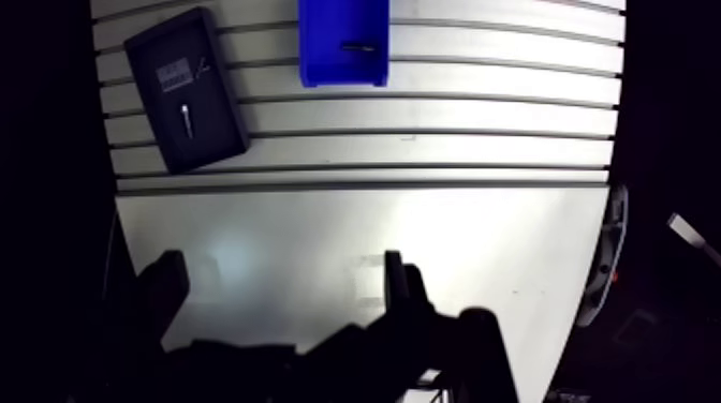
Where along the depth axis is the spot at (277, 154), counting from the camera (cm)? 56.7
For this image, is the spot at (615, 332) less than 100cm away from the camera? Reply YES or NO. NO
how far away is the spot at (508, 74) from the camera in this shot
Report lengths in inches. 20.4
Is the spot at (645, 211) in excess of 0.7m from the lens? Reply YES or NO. YES
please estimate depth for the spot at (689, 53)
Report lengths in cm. 131.2
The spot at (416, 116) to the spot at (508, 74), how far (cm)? 14.3
